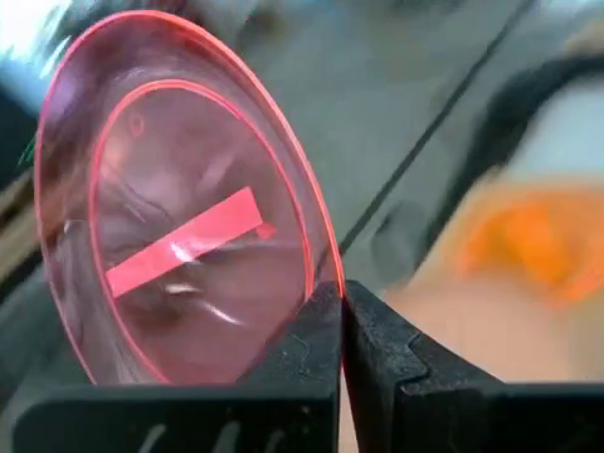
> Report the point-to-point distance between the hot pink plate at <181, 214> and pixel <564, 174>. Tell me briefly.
Approximately 43.0cm.
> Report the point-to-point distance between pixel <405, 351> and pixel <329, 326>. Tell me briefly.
Approximately 1.6cm.
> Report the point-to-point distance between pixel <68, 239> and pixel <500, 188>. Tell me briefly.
Approximately 43.8cm.
